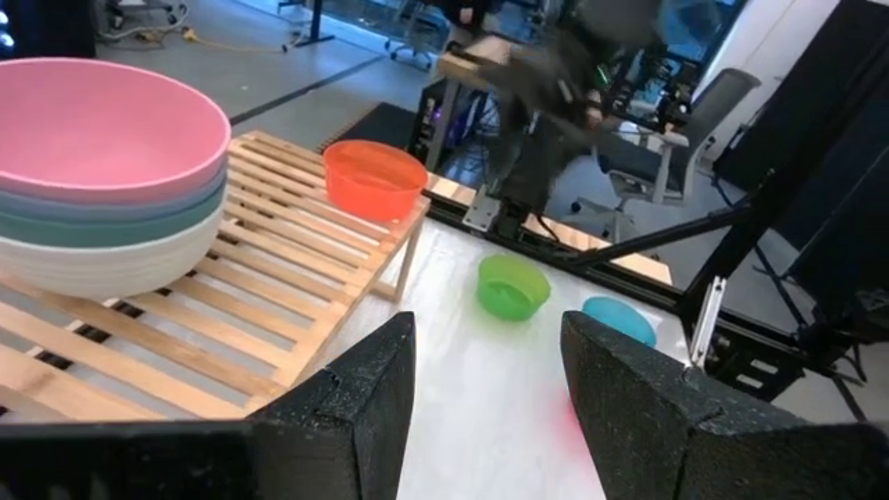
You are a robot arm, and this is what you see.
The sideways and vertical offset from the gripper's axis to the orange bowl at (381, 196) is 3.4 inches to the left and 2.1 inches down.
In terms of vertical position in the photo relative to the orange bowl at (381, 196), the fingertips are further down.
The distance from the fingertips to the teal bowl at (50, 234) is 10.5 inches.
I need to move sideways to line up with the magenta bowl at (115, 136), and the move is 10.0 inches to the left.
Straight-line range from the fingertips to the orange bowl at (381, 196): 15.7 inches.
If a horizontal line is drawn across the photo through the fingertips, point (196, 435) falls below it.
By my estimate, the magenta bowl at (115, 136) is 12.8 inches from the camera.
